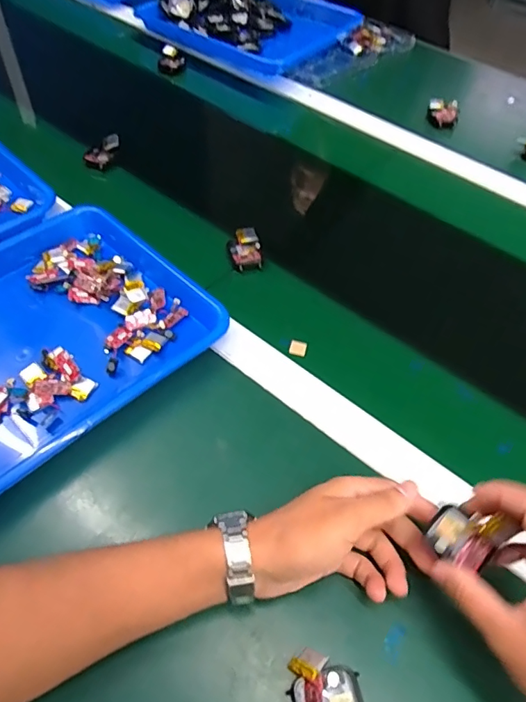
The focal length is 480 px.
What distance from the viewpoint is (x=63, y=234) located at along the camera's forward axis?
0.539 meters

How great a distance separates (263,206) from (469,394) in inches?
41.54

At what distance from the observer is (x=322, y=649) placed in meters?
0.311

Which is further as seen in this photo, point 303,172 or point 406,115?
point 303,172

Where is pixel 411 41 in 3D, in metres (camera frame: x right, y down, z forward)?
(0.253, -0.520, 0.896)

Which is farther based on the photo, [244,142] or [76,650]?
[244,142]

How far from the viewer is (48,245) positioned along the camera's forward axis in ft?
1.747

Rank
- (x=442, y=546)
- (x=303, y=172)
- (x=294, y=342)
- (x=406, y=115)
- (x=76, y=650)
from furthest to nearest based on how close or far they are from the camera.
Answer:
(x=303, y=172)
(x=406, y=115)
(x=294, y=342)
(x=442, y=546)
(x=76, y=650)

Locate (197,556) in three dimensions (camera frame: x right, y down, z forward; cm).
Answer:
(-4.0, 12.7, 28.3)

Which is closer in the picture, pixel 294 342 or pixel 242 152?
pixel 294 342

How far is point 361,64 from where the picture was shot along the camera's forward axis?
844 mm

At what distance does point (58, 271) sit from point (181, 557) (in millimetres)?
339

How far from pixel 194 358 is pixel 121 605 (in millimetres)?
220

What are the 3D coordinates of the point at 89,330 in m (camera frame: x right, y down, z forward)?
(-0.170, -0.019, 0.472)

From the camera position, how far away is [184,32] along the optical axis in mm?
848

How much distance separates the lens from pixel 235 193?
1487mm

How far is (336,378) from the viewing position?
502 millimetres

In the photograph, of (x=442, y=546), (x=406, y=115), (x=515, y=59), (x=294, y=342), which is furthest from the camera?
(x=515, y=59)

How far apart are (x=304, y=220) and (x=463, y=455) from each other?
85.4 centimetres

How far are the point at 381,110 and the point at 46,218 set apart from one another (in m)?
0.521

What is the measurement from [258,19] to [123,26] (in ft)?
0.835

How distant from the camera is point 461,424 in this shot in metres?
0.469

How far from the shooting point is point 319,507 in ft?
0.945
